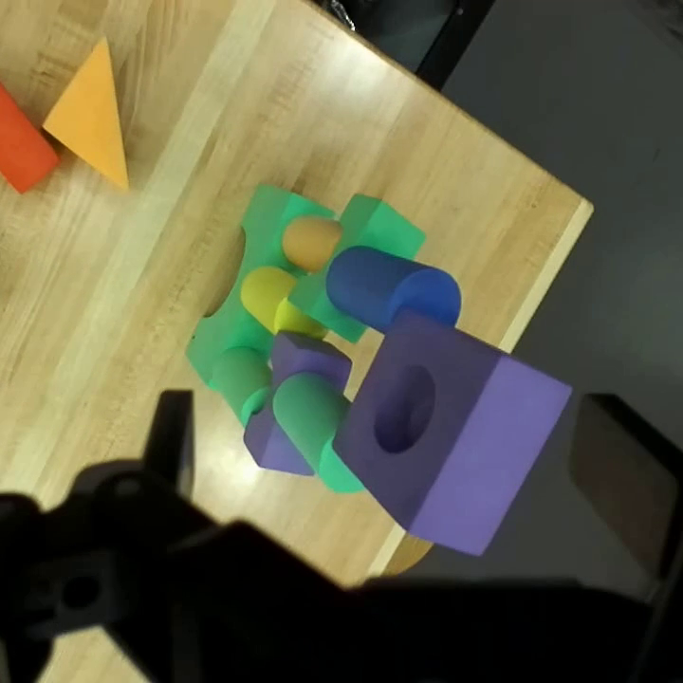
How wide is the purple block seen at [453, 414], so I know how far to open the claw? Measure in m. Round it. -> 0.08 m
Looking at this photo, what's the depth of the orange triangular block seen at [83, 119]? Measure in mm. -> 464 mm
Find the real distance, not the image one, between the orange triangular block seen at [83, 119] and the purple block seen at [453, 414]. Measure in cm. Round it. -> 33 cm
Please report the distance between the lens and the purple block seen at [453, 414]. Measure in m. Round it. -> 0.26 m
